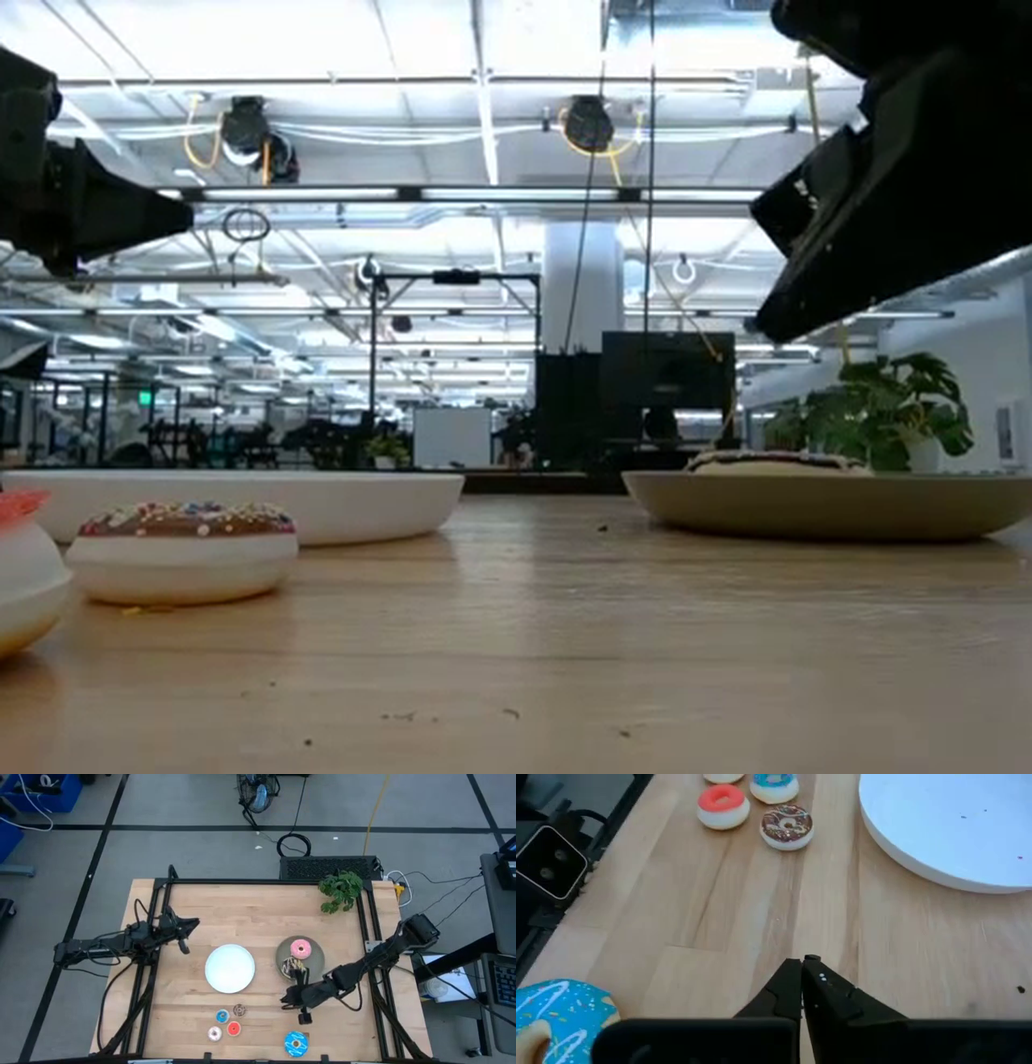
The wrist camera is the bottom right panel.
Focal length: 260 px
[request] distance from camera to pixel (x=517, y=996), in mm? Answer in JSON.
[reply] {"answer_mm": 146}
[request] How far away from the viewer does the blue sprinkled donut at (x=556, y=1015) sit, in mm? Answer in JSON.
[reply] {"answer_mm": 140}
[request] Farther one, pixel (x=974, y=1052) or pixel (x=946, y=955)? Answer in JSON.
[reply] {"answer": "pixel (x=946, y=955)"}
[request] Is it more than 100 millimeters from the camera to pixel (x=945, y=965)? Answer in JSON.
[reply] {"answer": true}
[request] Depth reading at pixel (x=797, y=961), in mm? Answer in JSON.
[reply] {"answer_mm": 96}
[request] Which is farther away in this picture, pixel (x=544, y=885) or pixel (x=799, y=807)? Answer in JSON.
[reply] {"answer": "pixel (x=799, y=807)"}
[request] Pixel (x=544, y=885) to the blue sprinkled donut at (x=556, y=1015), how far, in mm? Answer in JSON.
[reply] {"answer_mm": 99}
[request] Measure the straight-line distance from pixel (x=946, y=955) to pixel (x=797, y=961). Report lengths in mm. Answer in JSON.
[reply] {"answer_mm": 140}
